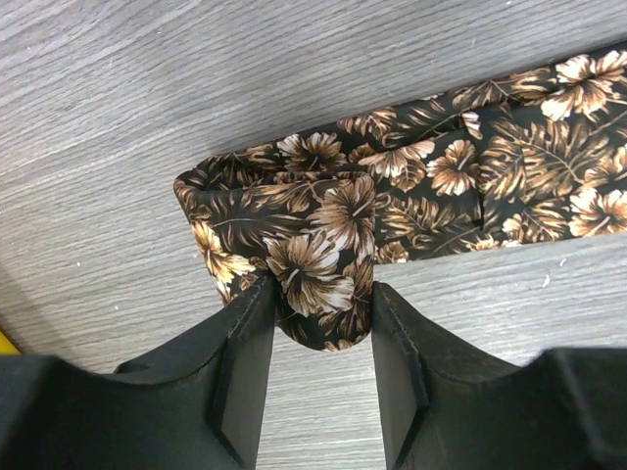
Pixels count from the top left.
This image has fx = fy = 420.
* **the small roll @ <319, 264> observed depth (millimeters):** 127
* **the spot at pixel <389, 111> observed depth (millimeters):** 149
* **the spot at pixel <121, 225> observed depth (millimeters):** 204
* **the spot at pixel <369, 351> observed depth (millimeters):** 210
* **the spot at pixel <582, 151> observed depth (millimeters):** 138
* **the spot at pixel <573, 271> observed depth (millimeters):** 169
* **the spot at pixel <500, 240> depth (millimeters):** 159
